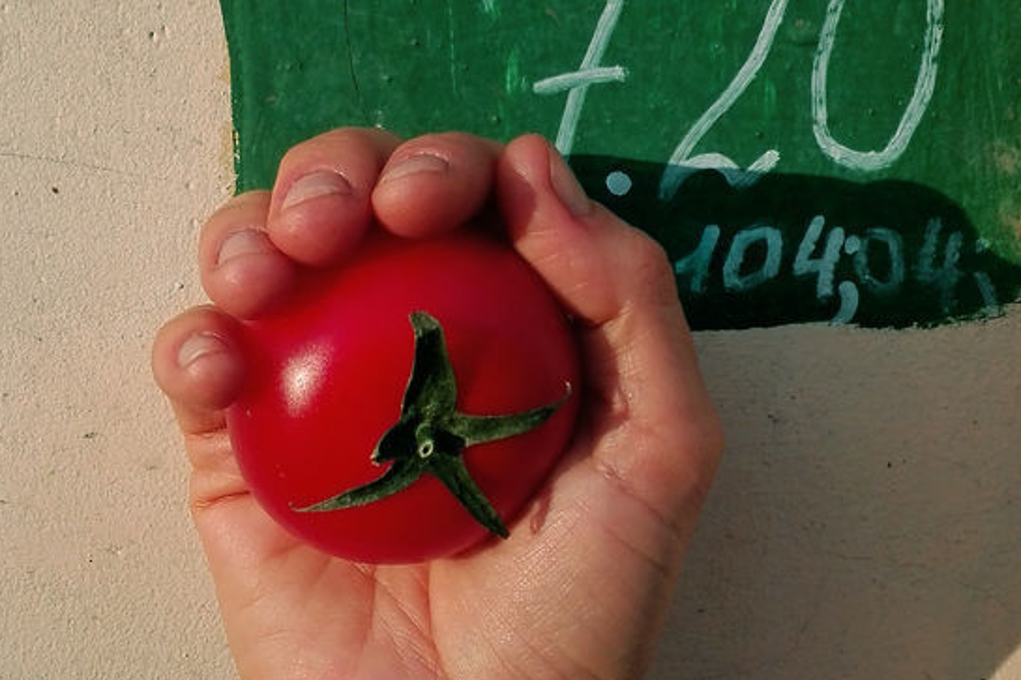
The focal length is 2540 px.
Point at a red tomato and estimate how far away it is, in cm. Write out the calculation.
Location: (407, 398)
Endpoints: (259, 502), (553, 296)
Span in pixels = √((553 − 259)² + (502 − 296)²) = 359 px
Actual span ≈ 6.4 cm
Distance = focal length × actual span ÷ span in pixels = 2540 × 6.4 ÷ 359 = 45.3 cm
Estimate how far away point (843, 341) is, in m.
0.55
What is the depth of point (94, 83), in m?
0.53
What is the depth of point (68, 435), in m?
0.54
